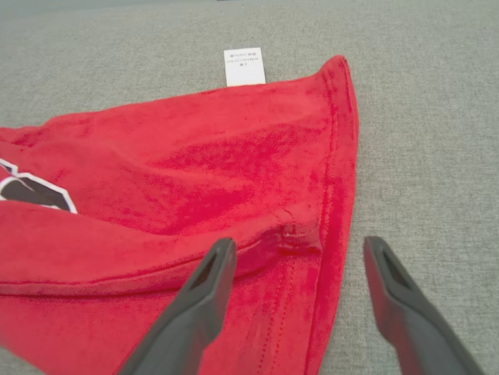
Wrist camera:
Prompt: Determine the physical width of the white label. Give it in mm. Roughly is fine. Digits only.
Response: 26

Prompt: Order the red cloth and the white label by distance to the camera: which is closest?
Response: red cloth

